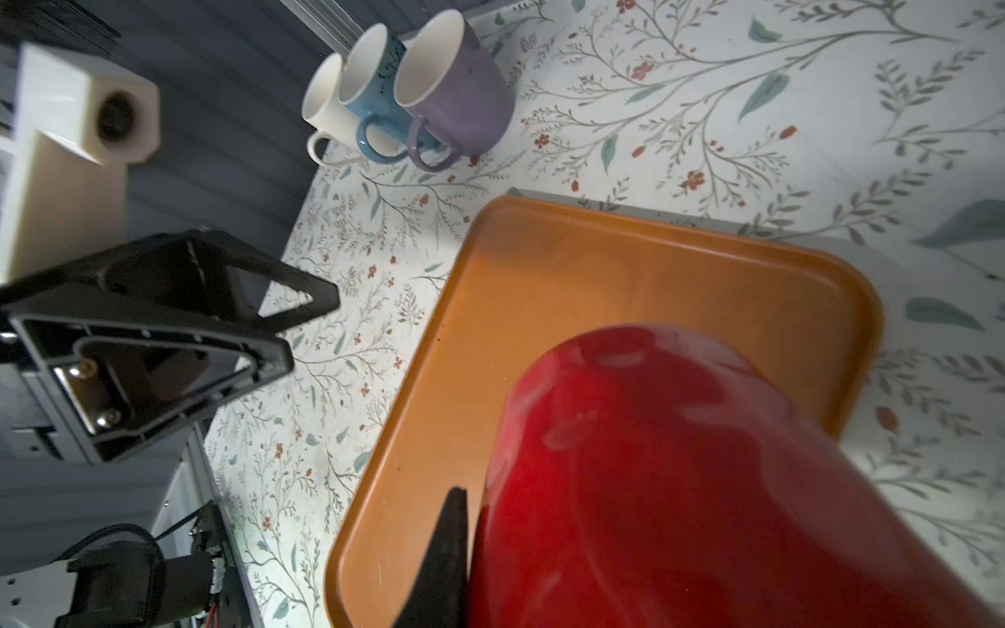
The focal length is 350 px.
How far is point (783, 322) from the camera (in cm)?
18.1
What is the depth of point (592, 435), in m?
0.067
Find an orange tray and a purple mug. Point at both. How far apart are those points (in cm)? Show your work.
Orange tray: at (560, 271), depth ≈ 26.8 cm
Purple mug: at (451, 90), depth ≈ 29.7 cm
Difference in the image plane ≈ 16.9 cm
Depth difference = 29.7 - 26.8 = 2.9 cm
Distance = √(difference in the image plane² + depth difference²) = √(16.9² + 2.9²) = 17.1 cm
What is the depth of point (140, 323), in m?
0.126
